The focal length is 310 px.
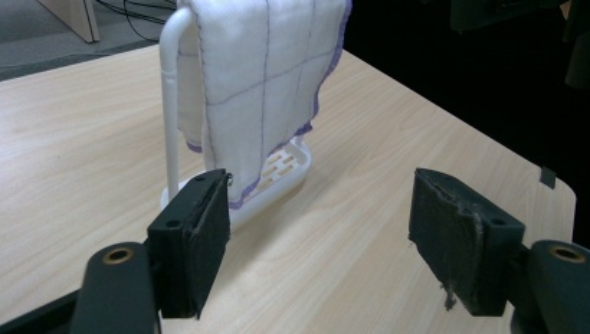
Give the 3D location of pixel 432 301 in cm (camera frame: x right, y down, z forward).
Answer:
(12.7, 12.4, 28.6)

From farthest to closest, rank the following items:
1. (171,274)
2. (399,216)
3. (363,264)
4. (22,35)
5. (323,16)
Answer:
(22,35) → (399,216) → (363,264) → (323,16) → (171,274)

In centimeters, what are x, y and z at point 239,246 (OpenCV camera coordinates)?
(-4.9, 7.1, 27.7)

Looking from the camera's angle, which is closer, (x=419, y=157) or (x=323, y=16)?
(x=323, y=16)

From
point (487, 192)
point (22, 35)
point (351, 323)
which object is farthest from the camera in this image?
point (22, 35)

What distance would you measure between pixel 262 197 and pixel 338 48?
0.475 ft

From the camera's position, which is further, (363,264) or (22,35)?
(22,35)

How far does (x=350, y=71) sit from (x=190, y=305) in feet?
1.738

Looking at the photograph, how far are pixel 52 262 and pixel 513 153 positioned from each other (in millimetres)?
590

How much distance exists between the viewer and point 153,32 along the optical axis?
1.683 metres

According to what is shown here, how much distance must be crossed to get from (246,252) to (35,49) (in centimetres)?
165.2

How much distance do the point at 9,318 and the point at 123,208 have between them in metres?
0.101

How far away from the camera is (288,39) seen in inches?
7.44

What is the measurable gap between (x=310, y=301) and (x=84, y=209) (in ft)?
0.681

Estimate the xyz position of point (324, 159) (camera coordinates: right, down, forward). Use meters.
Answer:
(0.036, -0.010, 0.380)

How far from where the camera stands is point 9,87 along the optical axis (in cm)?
34.0

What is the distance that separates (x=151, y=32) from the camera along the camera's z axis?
1678 mm

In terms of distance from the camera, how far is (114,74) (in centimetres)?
39.5

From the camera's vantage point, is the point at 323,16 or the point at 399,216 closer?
the point at 323,16

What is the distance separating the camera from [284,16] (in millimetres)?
176

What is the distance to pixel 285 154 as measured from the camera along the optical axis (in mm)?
351

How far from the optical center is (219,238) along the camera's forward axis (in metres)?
0.084

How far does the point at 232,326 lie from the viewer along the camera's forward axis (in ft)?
0.766
